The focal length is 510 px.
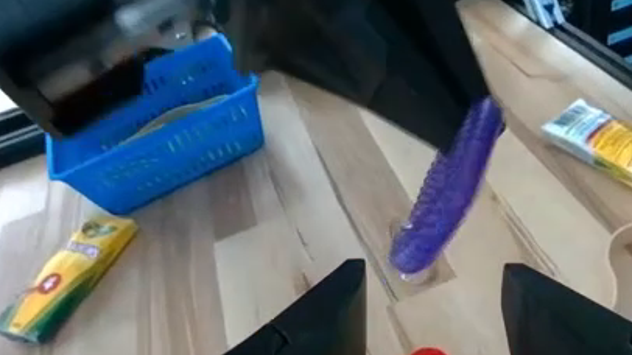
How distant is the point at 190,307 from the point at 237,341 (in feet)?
0.148

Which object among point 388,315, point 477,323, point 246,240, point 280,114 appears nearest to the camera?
point 477,323

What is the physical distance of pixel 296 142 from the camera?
41.1 centimetres

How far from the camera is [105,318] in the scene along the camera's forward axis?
1.085 ft

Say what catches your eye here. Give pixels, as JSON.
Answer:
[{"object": "ring", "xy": [449, 192]}]

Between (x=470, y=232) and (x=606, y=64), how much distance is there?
19.5 cm

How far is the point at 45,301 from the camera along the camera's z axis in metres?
0.334

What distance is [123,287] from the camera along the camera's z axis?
0.347m

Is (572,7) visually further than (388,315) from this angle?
Yes

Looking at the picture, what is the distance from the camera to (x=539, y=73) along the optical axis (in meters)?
0.384

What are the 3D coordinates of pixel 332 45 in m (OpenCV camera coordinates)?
(0.005, -0.039, 0.151)

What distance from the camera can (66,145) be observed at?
0.415 metres

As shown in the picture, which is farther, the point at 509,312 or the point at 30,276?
the point at 30,276

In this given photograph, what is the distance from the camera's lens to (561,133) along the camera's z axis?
0.304 metres

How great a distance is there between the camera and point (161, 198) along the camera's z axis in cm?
40.7

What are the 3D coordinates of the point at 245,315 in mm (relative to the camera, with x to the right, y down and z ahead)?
(-40, 80, 298)

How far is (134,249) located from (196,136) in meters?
0.091

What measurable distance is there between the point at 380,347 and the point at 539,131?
19.1 centimetres
